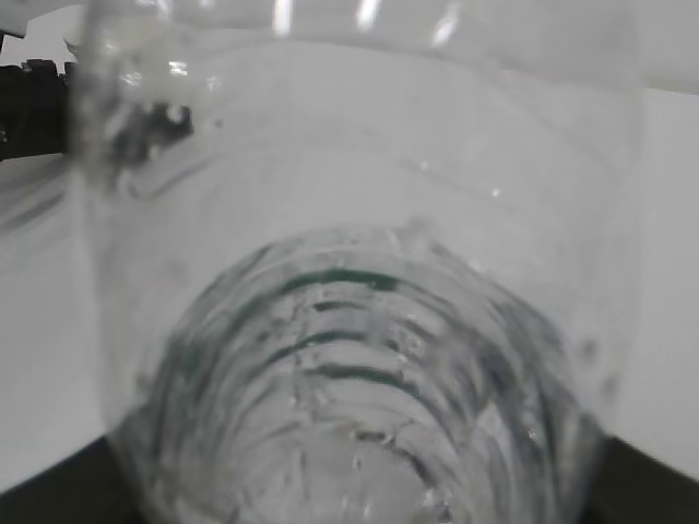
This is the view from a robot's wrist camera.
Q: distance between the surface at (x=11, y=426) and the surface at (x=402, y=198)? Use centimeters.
23.9 centimeters

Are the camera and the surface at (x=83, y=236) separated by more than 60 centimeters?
No

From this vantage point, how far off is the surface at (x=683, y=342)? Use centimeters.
24.5 centimeters

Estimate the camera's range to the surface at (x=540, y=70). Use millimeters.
441 millimeters

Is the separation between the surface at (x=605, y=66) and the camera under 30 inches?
Yes

